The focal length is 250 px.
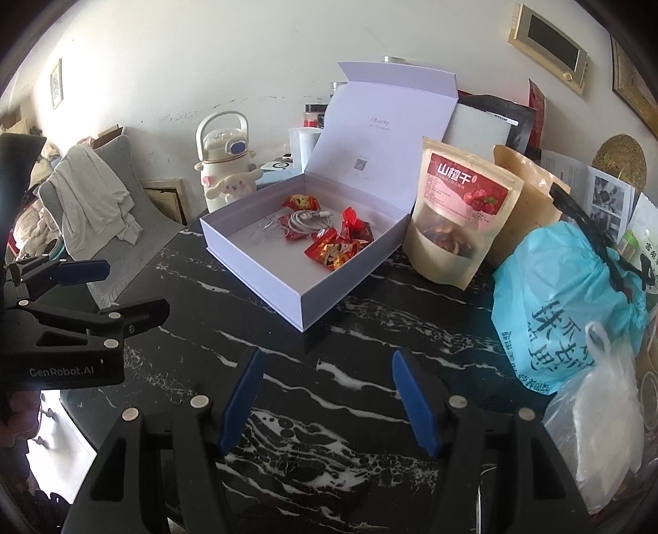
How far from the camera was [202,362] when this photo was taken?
9.61 inches

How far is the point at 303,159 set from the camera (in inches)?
19.42

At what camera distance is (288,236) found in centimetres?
38.0

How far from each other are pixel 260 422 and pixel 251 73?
0.804 m

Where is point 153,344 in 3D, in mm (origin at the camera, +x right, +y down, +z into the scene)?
(-214, 74, 252)

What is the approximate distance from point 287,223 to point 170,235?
720 mm

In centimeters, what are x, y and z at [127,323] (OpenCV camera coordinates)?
(-10.6, 2.1, 10.3)

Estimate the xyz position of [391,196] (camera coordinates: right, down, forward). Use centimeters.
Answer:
(9.9, -13.6, 36.7)

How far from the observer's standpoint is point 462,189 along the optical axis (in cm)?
25.7

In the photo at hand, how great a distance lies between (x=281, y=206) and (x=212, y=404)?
42.4 cm

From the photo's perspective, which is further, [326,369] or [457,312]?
[457,312]

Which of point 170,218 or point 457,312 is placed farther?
point 170,218

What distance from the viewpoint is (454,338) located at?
0.275 metres

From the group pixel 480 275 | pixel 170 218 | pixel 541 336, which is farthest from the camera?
pixel 170 218

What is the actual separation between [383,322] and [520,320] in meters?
0.165

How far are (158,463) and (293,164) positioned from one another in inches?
24.13

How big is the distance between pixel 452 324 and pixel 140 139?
4.132 feet

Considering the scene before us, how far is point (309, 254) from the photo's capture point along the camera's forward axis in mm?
354

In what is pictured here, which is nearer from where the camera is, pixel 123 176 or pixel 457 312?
pixel 457 312

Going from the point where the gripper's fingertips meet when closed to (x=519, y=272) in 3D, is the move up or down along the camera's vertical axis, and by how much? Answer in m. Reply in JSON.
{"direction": "up", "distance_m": 0.050}

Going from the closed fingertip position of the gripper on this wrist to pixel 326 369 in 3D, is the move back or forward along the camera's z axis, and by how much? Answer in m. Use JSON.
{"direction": "forward", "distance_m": 0.120}

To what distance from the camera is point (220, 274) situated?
340mm

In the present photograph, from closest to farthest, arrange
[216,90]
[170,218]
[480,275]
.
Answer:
[480,275]
[216,90]
[170,218]

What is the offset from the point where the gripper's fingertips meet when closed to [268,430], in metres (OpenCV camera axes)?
(-0.055, 0.098, 0.072)

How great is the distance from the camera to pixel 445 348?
0.872 ft

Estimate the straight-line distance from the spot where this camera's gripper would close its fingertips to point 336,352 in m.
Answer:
0.139

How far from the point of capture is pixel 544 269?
0.599 ft
